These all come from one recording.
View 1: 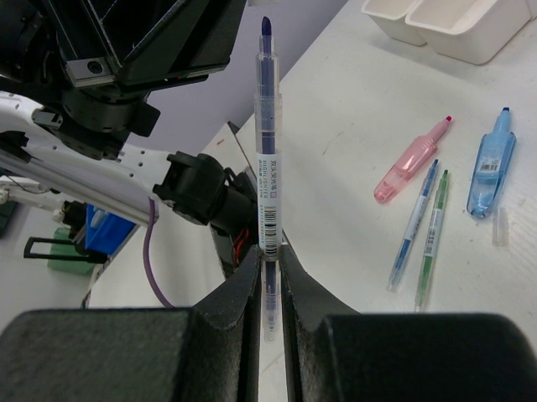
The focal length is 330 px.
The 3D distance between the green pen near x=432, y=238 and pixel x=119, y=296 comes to 696 mm.
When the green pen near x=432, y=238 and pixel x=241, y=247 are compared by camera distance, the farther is pixel x=241, y=247.
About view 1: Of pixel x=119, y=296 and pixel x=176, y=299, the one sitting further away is pixel x=119, y=296.
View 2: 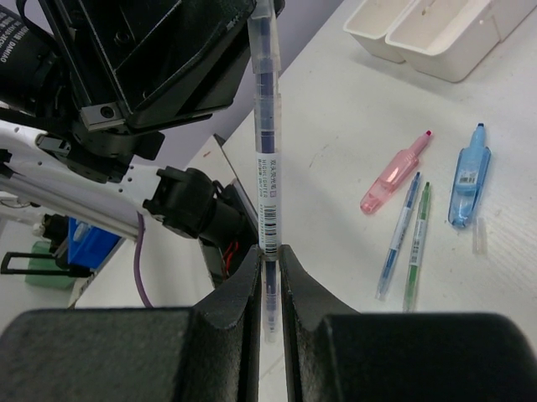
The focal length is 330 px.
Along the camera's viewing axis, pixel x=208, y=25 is 111 mm out.
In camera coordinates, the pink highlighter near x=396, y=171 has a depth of 372 mm.
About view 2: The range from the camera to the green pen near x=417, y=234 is 327 mm.
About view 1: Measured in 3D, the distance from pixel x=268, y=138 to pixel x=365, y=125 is 353 mm.
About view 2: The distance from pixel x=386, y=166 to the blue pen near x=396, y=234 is 96 mm.
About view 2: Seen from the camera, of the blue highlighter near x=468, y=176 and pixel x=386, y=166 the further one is pixel x=386, y=166.
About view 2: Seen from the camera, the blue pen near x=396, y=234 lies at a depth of 343 mm.
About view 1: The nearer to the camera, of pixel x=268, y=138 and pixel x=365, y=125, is pixel x=268, y=138.
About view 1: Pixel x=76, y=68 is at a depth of 139 mm.
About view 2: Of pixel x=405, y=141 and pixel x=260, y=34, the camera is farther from pixel x=405, y=141.
